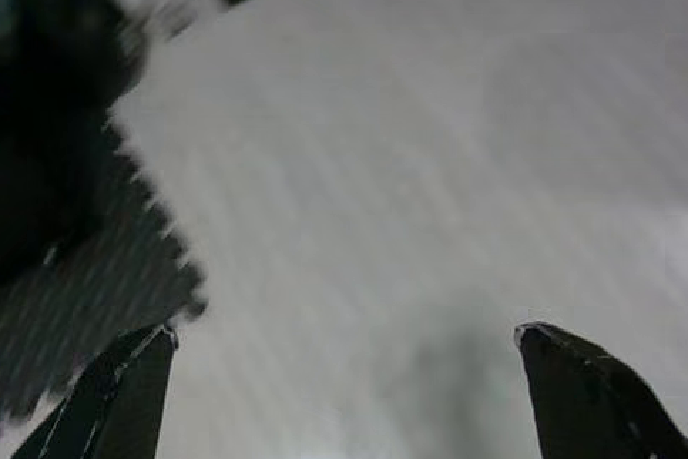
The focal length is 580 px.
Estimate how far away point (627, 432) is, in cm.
7.9
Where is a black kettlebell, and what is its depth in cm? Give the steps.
Location: (83, 49)
Edges: (16, 23), (143, 23)
Size in the image = 143 − 16 = 127 px
True size ≈ 19.1 cm
Depth = focal length × true size ÷ size in the image = 580 × 19.1 ÷ 127 = 87.2 cm
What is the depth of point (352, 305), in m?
0.774
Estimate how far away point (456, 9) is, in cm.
88.0
